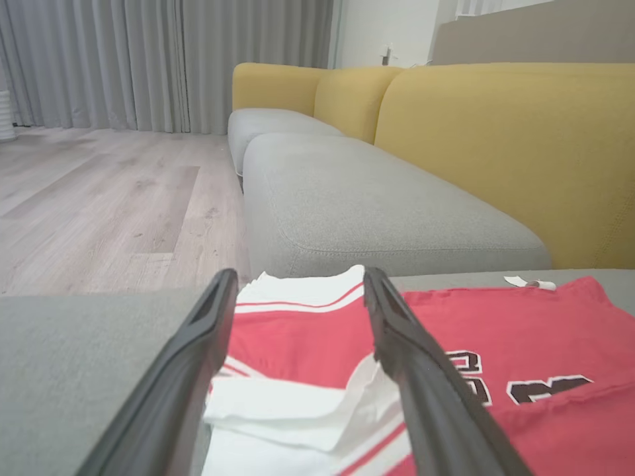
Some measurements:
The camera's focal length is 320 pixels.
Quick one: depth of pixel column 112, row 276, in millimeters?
Approximately 933 mm.
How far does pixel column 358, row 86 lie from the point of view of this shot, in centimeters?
Pixel column 358, row 86 sits about 173.1 cm away.
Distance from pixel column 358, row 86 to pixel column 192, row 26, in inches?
Around 84.2 in, point to point.
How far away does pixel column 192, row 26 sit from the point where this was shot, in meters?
Pixel column 192, row 26 sits about 2.923 m away.
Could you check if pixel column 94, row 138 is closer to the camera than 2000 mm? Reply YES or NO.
NO
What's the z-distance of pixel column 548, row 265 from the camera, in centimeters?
Pixel column 548, row 265 sits about 65.1 cm away.
